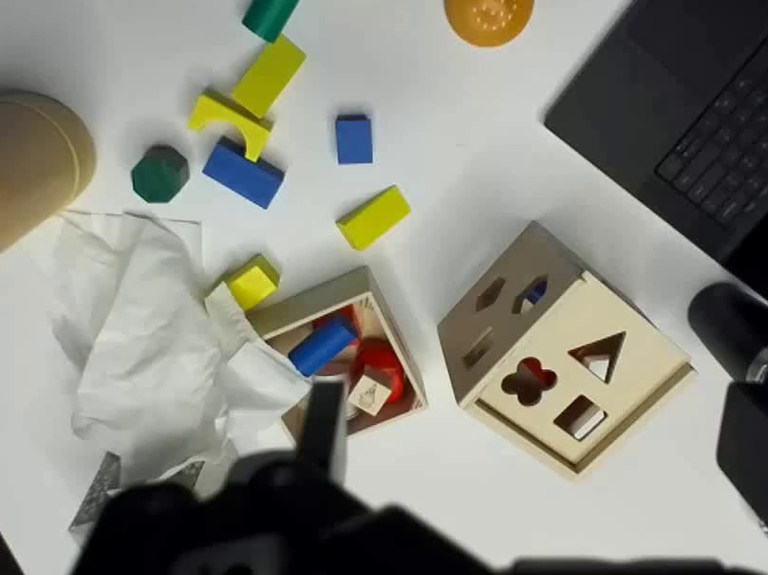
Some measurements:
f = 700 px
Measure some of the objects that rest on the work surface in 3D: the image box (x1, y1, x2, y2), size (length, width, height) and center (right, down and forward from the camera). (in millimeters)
- wooden shape sorter box: [439, 223, 693, 477], [148, 143, 144], [147, 48, 608] mm
- green toy block: [132, 145, 190, 203], [36, 35, 44], [-180, -94, 586] mm

